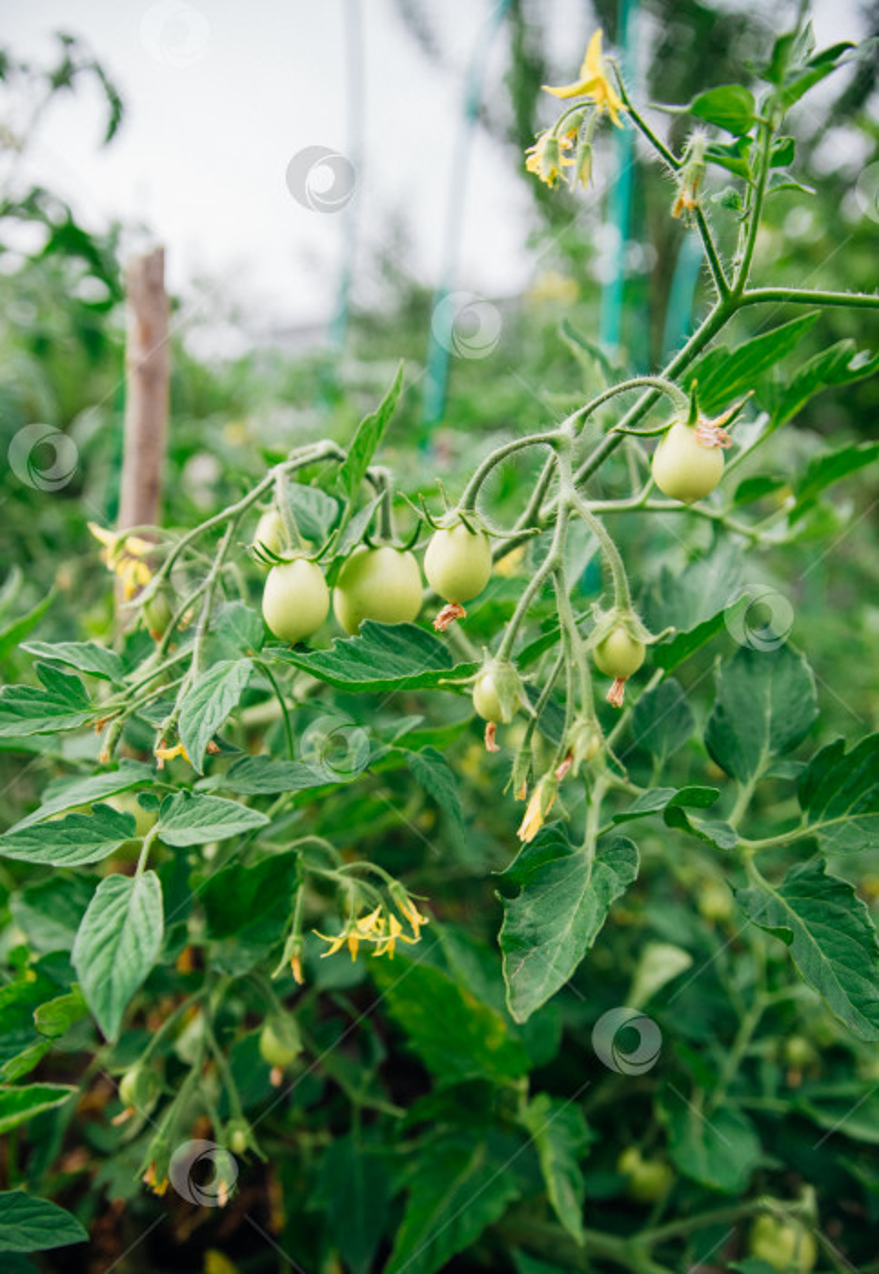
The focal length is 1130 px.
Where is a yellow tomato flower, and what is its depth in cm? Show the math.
Position in the image: (594, 82)
Opposite edges: (583, 59), (617, 126)
Apparent span = sqrt((617 - 583)^2 + (126 - 59)^2) = 75 px
True span ≈ 2.3 cm
Distance from the camera = focal length * true span / apparent span = 1130 * 2.3 / 75 = 34.7 cm
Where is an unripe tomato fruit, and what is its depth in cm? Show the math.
Position in the image: (377, 588)
Opposite edges: (333, 608), (417, 568)
Apparent span = sqrt((417 - 333)^2 + (608 - 568)^2) = 93 px
True span ≈ 3.4 cm
Distance from the camera = focal length * true span / apparent span = 1130 * 3.4 / 93 = 41.3 cm
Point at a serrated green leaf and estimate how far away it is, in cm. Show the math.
Position in the image: (557, 912)
Opposite edges: (510, 1011), (608, 838)
Apparent span = sqrt((608 - 510)^2 + (1011 - 838)^2) = 199 px
True span ≈ 6.4 cm
Distance from the camera = focal length * true span / apparent span = 1130 * 6.4 / 199 = 36.3 cm
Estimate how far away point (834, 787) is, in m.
0.437
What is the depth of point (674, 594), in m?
0.495
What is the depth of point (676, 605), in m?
0.491
